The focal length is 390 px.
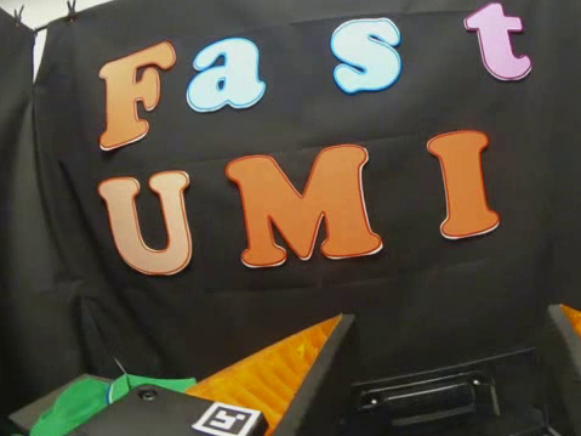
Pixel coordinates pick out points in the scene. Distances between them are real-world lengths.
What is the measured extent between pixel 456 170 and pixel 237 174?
0.581m

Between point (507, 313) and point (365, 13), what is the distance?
1.079 m

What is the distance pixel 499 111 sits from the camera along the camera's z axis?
36.54 inches

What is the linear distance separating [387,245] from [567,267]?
52.4cm

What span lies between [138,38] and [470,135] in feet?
3.583

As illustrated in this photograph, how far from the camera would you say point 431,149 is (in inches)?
37.65

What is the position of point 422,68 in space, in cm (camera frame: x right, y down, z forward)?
(34.8, -47.3, 95.9)

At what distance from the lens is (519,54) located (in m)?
0.918

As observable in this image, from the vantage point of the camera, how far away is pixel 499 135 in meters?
0.928

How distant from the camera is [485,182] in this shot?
935mm

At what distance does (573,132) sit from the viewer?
0.882 metres

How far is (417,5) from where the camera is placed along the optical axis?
967 mm

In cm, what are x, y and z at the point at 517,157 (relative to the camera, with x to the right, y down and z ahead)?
(61.1, -18.1, 92.0)

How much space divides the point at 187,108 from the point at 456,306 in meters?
0.956

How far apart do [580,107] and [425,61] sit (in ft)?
1.678

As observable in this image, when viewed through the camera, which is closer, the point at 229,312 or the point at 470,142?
the point at 470,142

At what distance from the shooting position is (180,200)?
1.053 m

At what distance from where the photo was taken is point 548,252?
90.5 cm

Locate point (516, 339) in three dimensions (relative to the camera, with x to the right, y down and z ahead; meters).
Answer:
(0.588, 0.428, 0.933)

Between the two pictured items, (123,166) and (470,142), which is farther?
(123,166)
